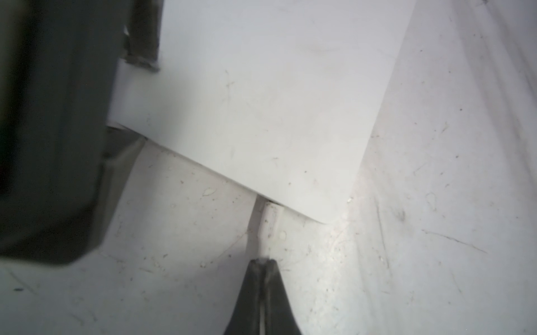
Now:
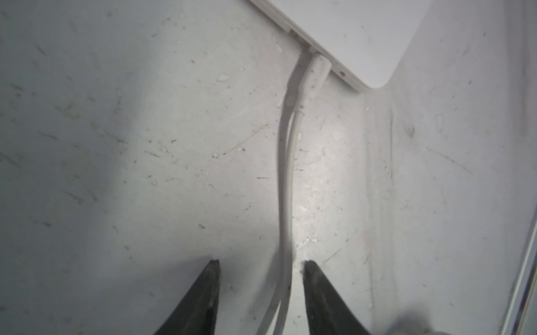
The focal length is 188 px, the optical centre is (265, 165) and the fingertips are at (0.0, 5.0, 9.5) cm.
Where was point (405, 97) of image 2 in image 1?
[388, 181]
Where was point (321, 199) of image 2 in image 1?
[313, 300]
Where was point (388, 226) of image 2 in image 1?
[393, 324]
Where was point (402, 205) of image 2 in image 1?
[407, 298]
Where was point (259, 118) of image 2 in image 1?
[242, 224]
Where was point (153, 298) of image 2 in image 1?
out of view
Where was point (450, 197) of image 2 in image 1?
[463, 283]
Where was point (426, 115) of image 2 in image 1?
[415, 196]
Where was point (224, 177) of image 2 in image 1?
[212, 285]
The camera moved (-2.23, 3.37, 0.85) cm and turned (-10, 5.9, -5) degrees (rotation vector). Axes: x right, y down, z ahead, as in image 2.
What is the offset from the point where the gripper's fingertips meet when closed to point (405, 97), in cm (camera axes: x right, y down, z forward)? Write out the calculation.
In image 1: (388, 181)
Lens distortion: small
Without the rotation = (388, 181) rotated by (10, -5.9, 5) degrees = (361, 157)
Parallax in y = 157 - 97 = 60 px
Pixels from centre = 157 - 165 = -8 px
Depth = (focal length * move down - pixels from centre * move ahead) / parallax = (188 * 3.37 - (-8) * 0.85) / 60 = (633.56 - (-6.8)) / 60 = 640.36 / 60 = 10.7 cm
Right of the camera ≈ 8.0 cm
Down from the camera ≈ -3.7 cm
From the fingertips = (right, down, depth) - fingertips = (8.0, -3.7, 10.7) - (0.0, 5.0, 9.5) = (8.0, -8.7, 1.2) cm
Between the fingers? no
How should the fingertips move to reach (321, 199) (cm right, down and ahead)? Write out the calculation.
In image 1: (313, 300)
Lens distortion: small, but non-square pixels can throw off triangulation
Depth by eye ≈ 10.7 cm
Right of the camera = (x - centre x) * depth / focal length = (321 - 265) * 10.7 / 188 = 3.2 cm
Down from the camera = (y - centre y) * depth / focal length = (199 - 165) * 10.7 / 188 = 1.9 cm
From the fingertips = (right, down, depth) - fingertips = (3.2, 1.9, 10.7) - (0.0, 5.0, 9.5) = (3.2, -3.1, 1.2) cm
Between the fingers? no
